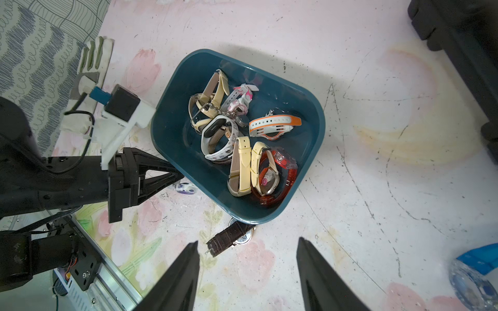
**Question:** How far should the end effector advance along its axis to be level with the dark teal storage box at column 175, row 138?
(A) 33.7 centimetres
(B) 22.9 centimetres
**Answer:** B

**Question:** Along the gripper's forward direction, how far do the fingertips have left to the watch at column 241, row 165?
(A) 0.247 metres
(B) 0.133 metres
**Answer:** B

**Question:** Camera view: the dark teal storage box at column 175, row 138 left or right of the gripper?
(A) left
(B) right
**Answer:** A

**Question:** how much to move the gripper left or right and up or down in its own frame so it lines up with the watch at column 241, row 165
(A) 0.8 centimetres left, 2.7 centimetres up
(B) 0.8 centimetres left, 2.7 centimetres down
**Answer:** B

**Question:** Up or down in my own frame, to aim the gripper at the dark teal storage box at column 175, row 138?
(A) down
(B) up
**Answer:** A

